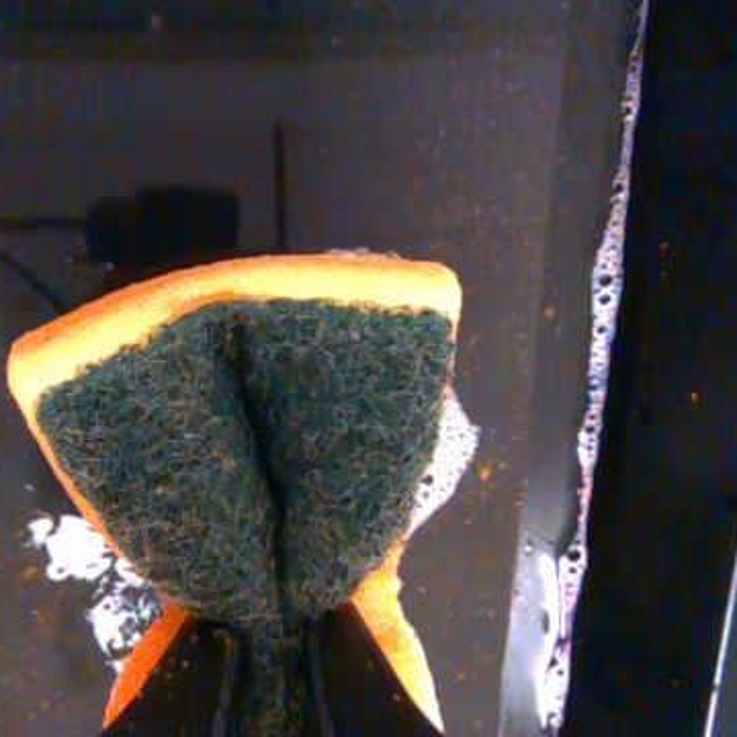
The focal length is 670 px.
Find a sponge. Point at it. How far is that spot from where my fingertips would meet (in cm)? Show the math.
Where the fingertips would meet: pixel (266, 604), depth ≈ 9.5 cm
Sponge: pixel (228, 392), depth ≈ 8.1 cm
Ahead = object depth - fingertip depth = 8.1 - 9.5 = -1.4 cm
Right of the fingertips ≈ -0.4 cm
Down from the fingertips ≈ -3.1 cm
Straight-line distance = sqrt(ahead^2 + right^2 + down^2) = sqrt((-1.4)^2 + (-0.4)^2 + (-3.1)^2) = 3.4 cm
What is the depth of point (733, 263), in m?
0.122
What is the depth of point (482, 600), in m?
0.160
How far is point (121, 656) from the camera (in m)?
0.148
